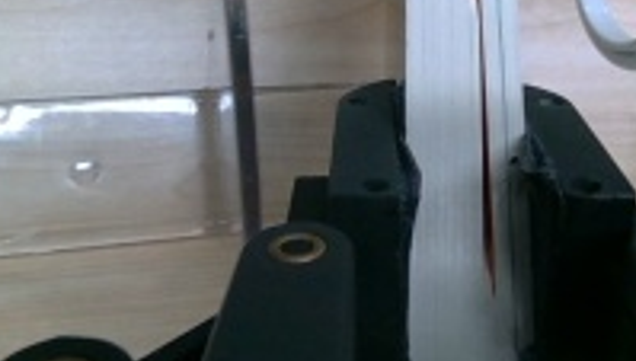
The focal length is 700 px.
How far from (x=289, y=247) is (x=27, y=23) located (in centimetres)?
17.5

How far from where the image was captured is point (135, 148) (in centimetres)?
22.4

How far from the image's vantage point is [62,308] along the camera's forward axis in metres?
0.221

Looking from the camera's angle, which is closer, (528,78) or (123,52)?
(123,52)

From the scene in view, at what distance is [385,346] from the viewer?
0.084 meters

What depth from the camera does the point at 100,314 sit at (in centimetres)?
22.2

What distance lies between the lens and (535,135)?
9.2 centimetres

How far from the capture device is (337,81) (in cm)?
23.4

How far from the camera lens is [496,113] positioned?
95 millimetres

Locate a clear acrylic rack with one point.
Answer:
(23,180)

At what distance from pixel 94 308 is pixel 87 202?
32 mm

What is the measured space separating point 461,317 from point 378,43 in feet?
0.527

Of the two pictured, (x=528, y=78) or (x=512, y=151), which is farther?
(x=528, y=78)

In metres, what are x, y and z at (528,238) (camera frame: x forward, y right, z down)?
(0.091, 0.028, 0.008)

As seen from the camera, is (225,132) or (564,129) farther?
(225,132)

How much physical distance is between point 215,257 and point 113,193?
0.037 m

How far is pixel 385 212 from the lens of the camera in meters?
0.081

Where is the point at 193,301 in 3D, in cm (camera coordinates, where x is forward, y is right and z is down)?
(22.7, -3.9, 3.8)
